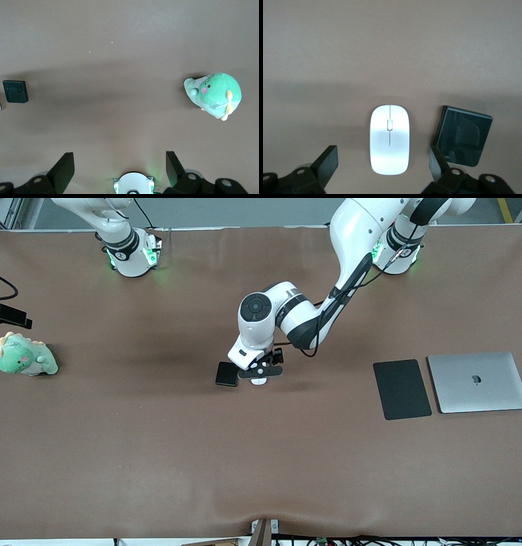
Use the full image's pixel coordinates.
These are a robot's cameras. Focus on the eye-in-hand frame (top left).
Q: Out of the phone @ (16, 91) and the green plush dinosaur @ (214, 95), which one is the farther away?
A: The phone sits farther back.
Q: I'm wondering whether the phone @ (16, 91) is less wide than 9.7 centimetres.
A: Yes.
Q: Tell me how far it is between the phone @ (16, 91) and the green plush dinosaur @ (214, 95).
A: About 65.8 centimetres apart.
